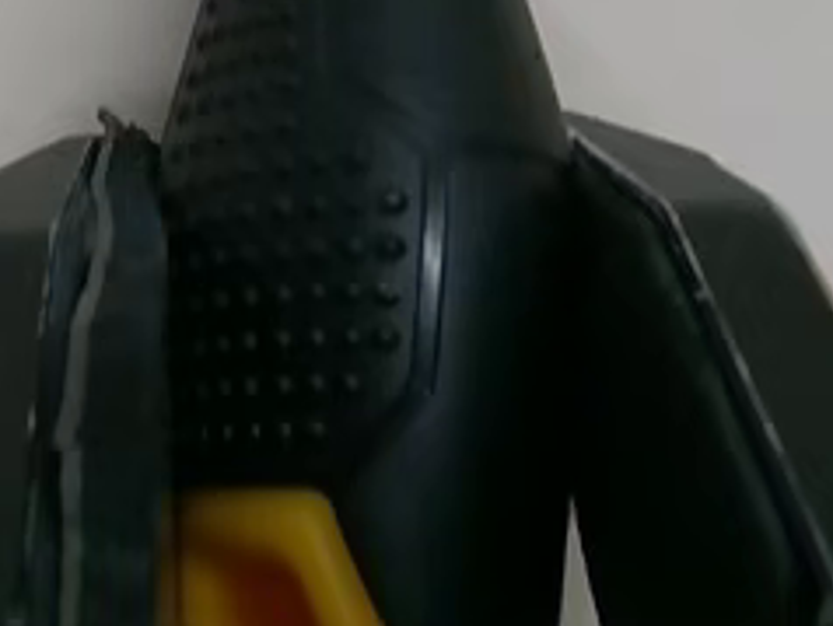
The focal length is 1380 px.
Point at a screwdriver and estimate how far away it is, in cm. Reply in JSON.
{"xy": [362, 134], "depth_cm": 7.9}
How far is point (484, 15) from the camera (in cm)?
8.4
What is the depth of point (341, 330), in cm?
7.6
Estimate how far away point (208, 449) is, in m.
0.08
